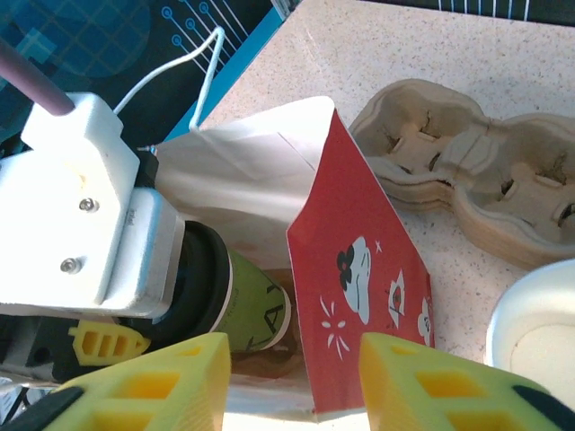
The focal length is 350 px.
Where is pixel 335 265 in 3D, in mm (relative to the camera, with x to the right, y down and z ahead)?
(18, 18, 139)

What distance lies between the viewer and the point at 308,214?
0.407 ft

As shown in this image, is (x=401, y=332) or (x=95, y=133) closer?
(x=95, y=133)

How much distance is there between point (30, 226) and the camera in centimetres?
11.2

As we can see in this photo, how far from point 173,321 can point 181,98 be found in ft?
1.818

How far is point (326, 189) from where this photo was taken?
0.445ft

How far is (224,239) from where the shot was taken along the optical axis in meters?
0.284

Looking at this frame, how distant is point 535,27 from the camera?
399 mm

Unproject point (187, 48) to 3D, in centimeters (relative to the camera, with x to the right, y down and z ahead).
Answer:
(-17.9, -30.0, 61.6)

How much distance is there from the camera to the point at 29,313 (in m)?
0.147

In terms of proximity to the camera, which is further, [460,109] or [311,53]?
[311,53]

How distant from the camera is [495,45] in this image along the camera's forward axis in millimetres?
412

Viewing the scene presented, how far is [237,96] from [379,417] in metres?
0.594

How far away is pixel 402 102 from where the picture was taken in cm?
33.6

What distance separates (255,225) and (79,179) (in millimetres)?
153

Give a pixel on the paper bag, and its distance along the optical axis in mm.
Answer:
(358, 269), 160 mm

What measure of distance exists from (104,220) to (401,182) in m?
0.239

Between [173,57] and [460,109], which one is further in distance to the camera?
[173,57]
